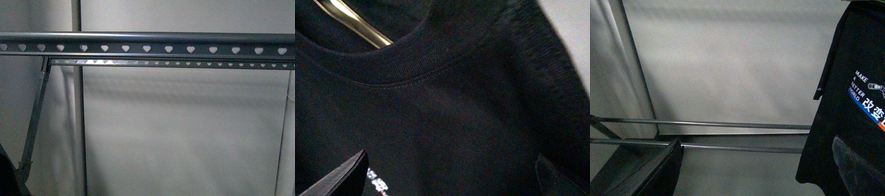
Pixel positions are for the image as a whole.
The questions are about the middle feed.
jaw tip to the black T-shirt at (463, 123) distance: 2.3 cm
